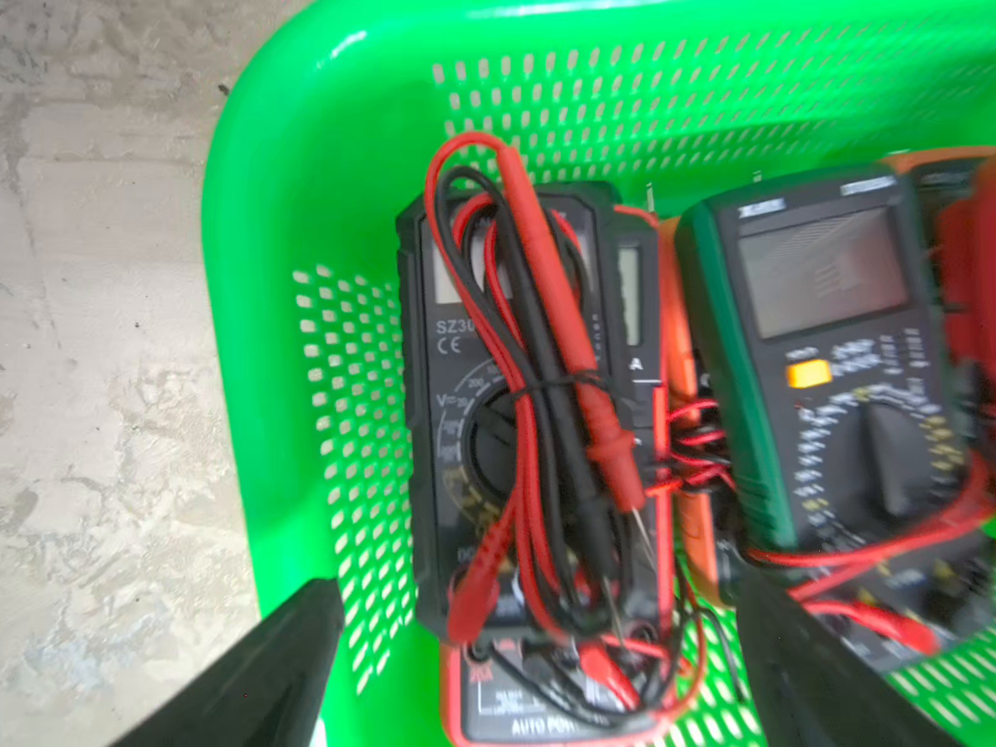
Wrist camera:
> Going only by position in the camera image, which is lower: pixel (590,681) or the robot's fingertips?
In the camera image, pixel (590,681) appears lower than the robot's fingertips.
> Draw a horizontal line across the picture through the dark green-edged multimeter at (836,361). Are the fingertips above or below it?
The fingertips appear below the dark green-edged multimeter at (836,361) in the picture.
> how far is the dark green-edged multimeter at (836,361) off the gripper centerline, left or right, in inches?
Maybe 3.9 in to the right.
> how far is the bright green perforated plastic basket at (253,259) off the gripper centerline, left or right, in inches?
Maybe 2.9 in to the left.
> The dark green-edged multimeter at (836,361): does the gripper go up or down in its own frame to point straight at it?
Shift up.
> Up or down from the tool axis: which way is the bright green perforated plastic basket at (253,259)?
Move up.
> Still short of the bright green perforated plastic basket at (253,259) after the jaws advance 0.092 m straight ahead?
No.
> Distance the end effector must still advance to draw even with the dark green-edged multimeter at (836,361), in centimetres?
6.4 cm along the approach axis.
